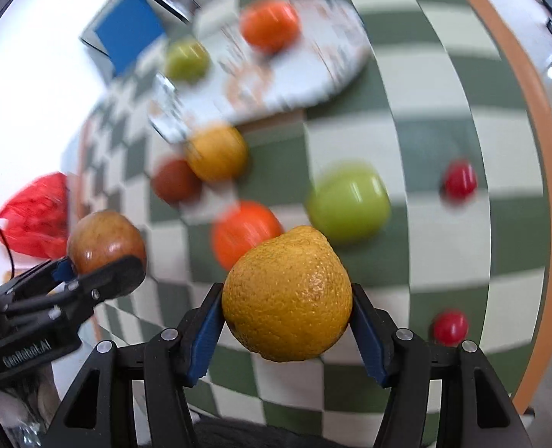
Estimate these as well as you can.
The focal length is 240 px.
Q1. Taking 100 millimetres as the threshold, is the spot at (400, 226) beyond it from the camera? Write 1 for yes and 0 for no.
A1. 1

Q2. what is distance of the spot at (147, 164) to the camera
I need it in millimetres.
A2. 312 millimetres

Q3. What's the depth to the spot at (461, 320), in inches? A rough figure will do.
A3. 5 inches

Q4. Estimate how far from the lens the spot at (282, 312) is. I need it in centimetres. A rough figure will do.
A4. 8 centimetres

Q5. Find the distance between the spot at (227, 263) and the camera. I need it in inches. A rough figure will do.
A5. 8 inches

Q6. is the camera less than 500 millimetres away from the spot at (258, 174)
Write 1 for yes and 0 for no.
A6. 1

